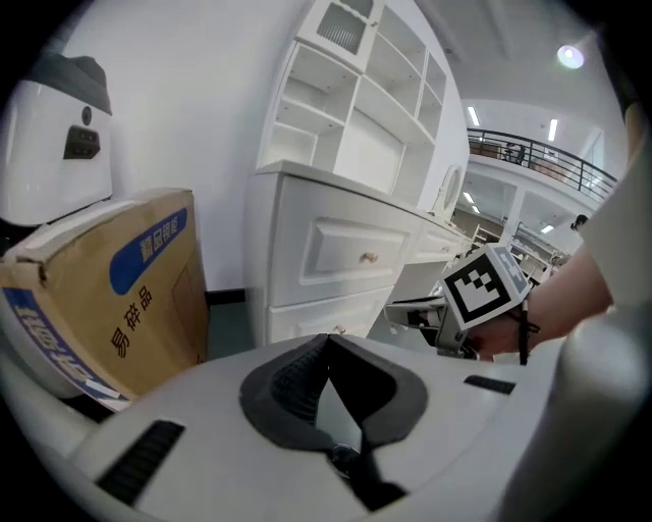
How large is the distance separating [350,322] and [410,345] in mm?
765

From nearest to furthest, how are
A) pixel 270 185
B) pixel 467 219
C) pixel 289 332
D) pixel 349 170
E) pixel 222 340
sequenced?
pixel 270 185 → pixel 289 332 → pixel 222 340 → pixel 349 170 → pixel 467 219

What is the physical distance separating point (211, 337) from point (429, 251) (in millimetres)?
1034

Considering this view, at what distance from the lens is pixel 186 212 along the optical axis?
1.338ft

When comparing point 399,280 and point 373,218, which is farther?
point 399,280

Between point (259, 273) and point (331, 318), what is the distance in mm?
210

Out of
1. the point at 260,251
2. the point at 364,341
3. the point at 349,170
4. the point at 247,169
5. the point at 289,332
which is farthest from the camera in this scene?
the point at 349,170

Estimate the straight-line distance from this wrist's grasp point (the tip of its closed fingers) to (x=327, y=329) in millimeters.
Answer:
326

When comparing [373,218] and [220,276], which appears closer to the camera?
[373,218]

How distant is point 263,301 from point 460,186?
8.969 feet

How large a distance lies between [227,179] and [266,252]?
1.797 feet

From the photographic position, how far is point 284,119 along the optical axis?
49.6 centimetres

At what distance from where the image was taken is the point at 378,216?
0.929ft

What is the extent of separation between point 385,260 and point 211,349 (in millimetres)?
819

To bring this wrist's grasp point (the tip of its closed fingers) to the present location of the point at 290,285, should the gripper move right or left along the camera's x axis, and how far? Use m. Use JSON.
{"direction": "left", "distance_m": 0.068}

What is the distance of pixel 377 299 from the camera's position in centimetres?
45.5

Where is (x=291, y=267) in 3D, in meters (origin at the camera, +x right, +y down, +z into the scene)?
(-0.055, 0.010, 0.248)

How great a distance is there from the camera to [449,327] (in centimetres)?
13.2

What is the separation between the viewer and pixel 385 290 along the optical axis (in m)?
0.451

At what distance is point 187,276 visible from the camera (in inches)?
17.34

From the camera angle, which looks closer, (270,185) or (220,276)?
(270,185)

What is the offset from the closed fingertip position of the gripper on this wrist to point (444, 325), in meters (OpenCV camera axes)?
(0.124, 0.018, 0.028)

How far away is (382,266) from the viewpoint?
0.381m

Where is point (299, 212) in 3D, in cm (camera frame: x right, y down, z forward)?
(-3.6, -6.8, 20.6)

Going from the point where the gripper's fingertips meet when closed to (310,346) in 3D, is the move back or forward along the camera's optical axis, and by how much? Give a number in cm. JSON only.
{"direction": "back", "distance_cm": 2.1}

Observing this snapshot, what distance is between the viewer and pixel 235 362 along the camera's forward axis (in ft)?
0.212

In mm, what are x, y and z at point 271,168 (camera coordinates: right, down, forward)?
(-81, -139, 204)
